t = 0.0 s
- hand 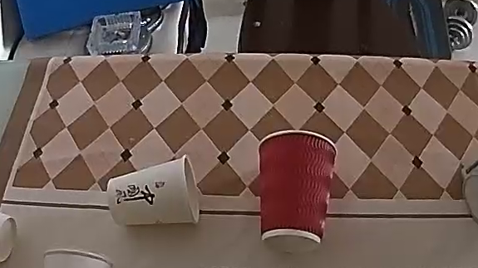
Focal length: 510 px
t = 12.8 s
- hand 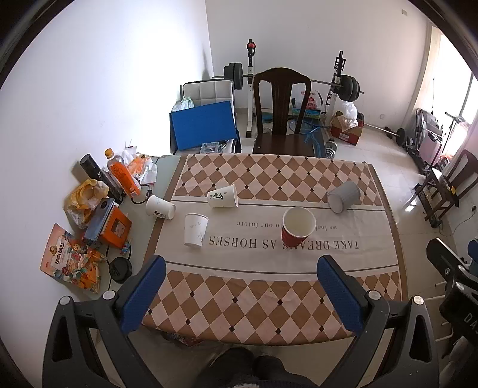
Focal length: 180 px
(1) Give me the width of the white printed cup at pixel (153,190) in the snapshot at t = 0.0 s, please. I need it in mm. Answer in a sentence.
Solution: I'd estimate 62 mm.
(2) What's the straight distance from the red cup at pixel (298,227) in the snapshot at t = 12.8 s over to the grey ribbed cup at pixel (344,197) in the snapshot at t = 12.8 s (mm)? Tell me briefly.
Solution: Close to 193 mm.
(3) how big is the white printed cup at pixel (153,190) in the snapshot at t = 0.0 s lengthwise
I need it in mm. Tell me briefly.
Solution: Maybe 97 mm.
